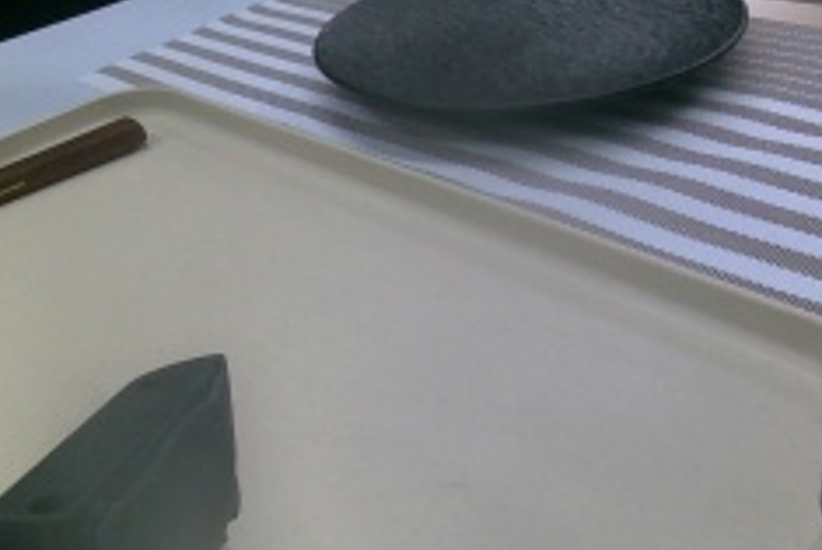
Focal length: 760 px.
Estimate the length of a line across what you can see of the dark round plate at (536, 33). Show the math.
Actual span ≈ 19.9 cm
Edge pixels: (316, 57), (743, 10)
Span in pixels = √((743 - 316)² + (57 - 10)²) = 430 px
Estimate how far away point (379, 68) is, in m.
0.365
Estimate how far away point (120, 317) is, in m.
0.250
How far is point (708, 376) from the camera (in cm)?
20.1
